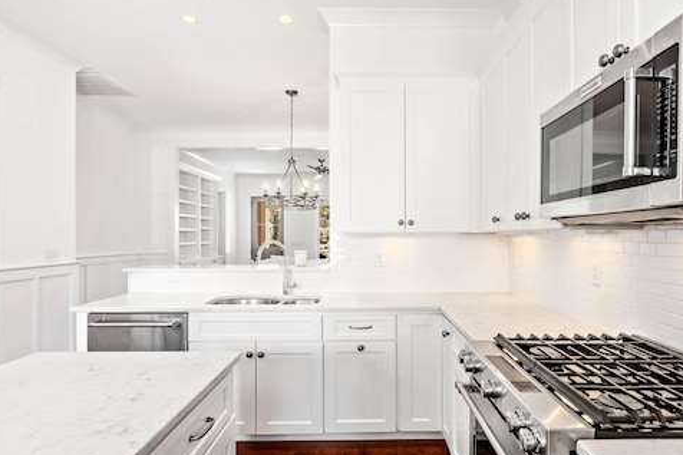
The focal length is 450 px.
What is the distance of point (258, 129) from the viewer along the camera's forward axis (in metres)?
6.02

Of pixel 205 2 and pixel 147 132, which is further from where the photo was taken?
pixel 147 132

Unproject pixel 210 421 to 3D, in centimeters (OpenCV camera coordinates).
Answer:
(-38, 56, 135)

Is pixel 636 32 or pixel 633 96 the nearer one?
pixel 633 96

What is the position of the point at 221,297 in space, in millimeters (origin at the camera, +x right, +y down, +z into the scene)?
(-834, 497, 3280)

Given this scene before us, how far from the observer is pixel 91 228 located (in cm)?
488

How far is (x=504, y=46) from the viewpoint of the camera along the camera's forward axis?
241 cm

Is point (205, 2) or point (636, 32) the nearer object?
point (636, 32)

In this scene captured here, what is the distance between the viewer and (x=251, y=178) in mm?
9071

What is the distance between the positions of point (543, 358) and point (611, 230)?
2.40 feet

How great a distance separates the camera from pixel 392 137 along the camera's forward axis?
116 inches

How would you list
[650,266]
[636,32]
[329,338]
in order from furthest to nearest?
[329,338] > [650,266] > [636,32]

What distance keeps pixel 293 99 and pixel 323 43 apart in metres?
1.43

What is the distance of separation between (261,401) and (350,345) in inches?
24.7

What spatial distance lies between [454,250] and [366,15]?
1708 millimetres

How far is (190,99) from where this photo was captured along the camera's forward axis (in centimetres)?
481

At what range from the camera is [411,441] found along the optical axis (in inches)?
108

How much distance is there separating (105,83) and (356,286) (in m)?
3.05

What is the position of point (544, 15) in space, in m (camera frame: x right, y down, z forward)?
(0.87, -0.91, 1.89)

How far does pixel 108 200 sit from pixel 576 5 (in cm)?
499

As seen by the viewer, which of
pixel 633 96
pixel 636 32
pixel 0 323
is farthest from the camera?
pixel 0 323

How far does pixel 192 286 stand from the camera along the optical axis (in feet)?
11.7

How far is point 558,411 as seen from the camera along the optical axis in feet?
3.37
